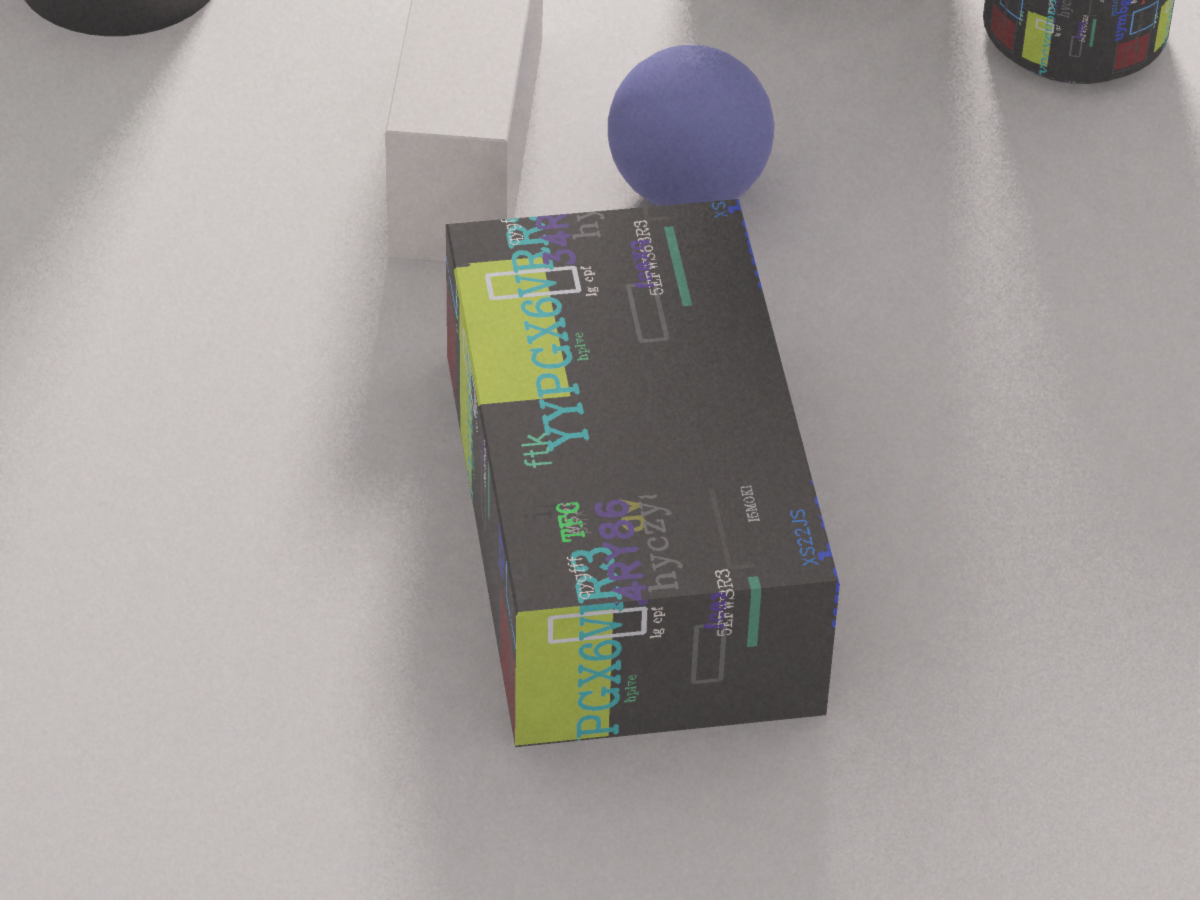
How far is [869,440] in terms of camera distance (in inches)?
47.00

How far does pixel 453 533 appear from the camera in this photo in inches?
45.73

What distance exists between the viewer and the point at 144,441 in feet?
3.893

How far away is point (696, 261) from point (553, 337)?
57 mm

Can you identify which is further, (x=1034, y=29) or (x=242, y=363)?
(x=1034, y=29)

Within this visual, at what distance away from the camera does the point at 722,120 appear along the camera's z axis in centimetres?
122.8

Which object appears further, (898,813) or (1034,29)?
(1034,29)

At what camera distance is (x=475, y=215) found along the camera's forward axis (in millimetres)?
1231

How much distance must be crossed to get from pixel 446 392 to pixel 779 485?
15.3cm

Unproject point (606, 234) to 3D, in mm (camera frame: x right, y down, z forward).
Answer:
(2, -68, 1170)

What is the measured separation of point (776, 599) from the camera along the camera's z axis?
1070 millimetres

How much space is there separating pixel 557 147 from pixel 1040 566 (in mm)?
247

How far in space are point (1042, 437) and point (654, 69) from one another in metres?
0.180

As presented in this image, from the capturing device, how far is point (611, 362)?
3.707 feet

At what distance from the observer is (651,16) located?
52.77 inches

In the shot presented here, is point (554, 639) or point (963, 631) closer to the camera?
point (554, 639)

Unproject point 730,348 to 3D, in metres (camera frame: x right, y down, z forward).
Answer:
(0.040, -0.031, 1.135)
